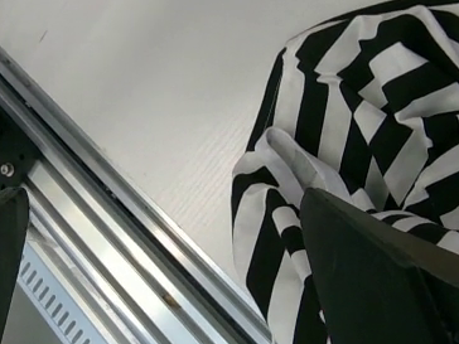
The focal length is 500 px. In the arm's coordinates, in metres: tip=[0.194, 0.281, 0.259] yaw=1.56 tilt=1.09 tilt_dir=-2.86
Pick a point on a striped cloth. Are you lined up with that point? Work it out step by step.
Striped cloth: pixel (409, 106)
Where the gripper would land if lowered vertically: (328, 202)
Error right in the image ≈ 0.059 m
Error up in the image ≈ 0.059 m
Image right, in the arm's axes = (cos(yaw), sin(yaw)) = (cos(1.56), sin(1.56)) = (0.011, 1.000)
Image up, in the arm's axes = (-sin(yaw), cos(yaw)) = (-1.000, 0.011)
Move = error right * image right + error up * image up = 0.059 * (0.011, 1.000) + 0.059 * (-1.000, 0.011) = (-0.058, 0.060) m
Goal = tip + move = (0.194, 0.281) + (-0.058, 0.060) = (0.136, 0.341) m
Distance to move = sqrt((-0.058)^2 + 0.060^2) = 0.083 m
Lined up (within 0.02 m)? 0.083 >= 0.02, so no
